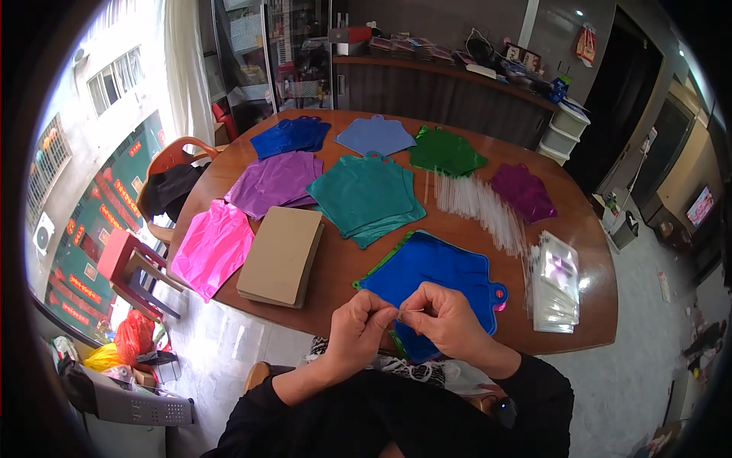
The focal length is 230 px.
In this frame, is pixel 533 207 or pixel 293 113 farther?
pixel 293 113

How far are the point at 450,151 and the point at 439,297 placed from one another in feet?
1.734

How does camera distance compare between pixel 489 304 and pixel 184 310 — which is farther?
pixel 184 310

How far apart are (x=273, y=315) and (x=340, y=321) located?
19.1 cm

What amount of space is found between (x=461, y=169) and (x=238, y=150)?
698 millimetres

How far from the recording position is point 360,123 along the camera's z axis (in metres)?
0.715

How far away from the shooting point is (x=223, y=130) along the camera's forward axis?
1371 mm

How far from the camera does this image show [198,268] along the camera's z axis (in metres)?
0.374

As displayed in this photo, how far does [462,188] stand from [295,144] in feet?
1.600

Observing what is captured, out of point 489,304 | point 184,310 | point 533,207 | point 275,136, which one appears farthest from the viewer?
point 184,310

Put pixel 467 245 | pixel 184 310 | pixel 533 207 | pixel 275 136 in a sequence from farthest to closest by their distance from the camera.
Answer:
1. pixel 184 310
2. pixel 275 136
3. pixel 533 207
4. pixel 467 245

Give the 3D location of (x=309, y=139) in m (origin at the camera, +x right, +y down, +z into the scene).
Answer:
(-0.224, -0.282, 0.643)

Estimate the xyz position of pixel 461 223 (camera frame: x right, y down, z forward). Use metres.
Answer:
(0.169, -0.021, 0.495)

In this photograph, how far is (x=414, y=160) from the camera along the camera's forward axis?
614 mm

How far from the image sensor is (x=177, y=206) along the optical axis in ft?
1.987

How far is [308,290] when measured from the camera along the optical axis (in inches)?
15.38

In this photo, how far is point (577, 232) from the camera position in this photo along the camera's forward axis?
0.504 m

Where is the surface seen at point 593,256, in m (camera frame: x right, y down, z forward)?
(0.646, 0.073, 0.498)

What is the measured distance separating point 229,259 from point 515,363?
51.9 cm

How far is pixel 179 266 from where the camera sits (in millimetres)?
372

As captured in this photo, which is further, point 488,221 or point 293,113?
point 293,113

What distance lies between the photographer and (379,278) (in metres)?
0.405

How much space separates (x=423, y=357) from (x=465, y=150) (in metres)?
0.597
